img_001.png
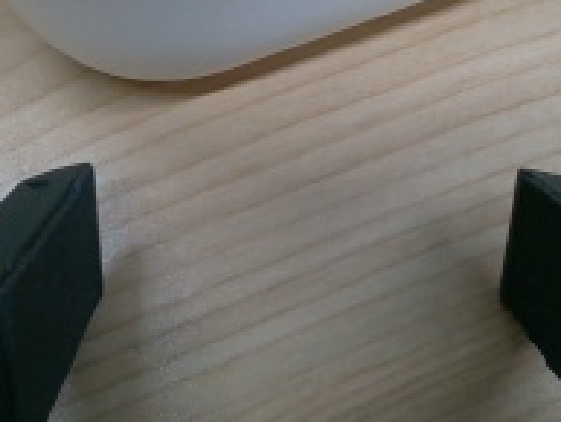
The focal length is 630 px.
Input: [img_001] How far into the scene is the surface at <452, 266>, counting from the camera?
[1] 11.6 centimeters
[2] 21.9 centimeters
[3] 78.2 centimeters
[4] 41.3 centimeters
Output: [1] 11.6 centimeters
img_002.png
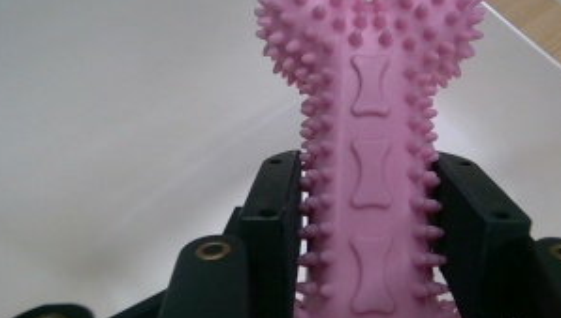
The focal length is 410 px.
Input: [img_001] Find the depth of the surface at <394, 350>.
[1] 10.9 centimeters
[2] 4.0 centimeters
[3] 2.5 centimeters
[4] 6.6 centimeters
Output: [1] 10.9 centimeters
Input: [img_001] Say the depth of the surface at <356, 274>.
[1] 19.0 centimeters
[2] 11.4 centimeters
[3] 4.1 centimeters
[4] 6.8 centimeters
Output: [2] 11.4 centimeters
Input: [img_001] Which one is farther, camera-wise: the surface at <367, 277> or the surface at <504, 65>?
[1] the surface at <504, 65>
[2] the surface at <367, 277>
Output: [1] the surface at <504, 65>
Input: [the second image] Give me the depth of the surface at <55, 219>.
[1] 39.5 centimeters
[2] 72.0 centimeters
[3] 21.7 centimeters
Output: [3] 21.7 centimeters
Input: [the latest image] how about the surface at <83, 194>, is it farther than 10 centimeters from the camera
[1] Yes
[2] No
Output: [1] Yes
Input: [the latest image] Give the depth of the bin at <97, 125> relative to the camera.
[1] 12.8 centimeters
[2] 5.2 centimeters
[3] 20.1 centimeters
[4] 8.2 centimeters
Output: [3] 20.1 centimeters
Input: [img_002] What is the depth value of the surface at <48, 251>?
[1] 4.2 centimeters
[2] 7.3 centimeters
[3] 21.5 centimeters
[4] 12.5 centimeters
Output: [3] 21.5 centimeters
